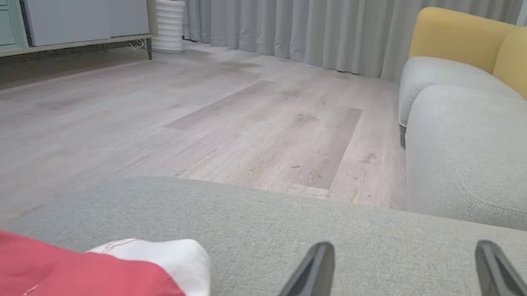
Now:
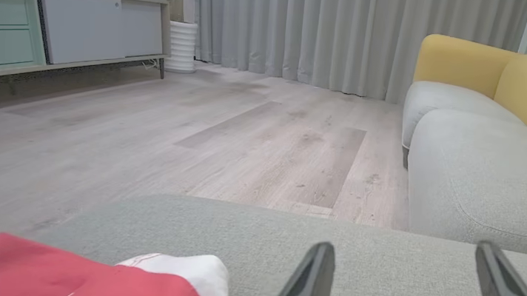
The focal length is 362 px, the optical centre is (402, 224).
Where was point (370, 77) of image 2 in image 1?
[365, 54]
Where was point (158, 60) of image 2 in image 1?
[146, 40]
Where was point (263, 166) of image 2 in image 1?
[256, 147]
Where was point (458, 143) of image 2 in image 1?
[457, 119]
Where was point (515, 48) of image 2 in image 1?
[514, 20]
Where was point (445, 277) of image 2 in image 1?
[446, 258]
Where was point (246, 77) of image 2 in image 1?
[236, 56]
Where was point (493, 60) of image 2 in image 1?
[491, 33]
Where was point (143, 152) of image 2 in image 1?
[132, 135]
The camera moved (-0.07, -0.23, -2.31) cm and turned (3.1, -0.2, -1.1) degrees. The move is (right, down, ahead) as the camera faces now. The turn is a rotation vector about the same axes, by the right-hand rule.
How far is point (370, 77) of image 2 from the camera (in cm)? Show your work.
Match in image 1: (365, 54)
Lens distortion: small
Corrected for the turn = (365, 54) rotated by (-3.1, 0.2, 1.1) degrees = (370, 77)
Disparity in x = 370 - 370 = 0 px, too small to triangulate
Depth ≈ 348.5 cm
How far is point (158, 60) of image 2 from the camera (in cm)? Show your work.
Match in image 1: (146, 40)
Lens distortion: too large to triangulate
Depth ≈ 242.6 cm
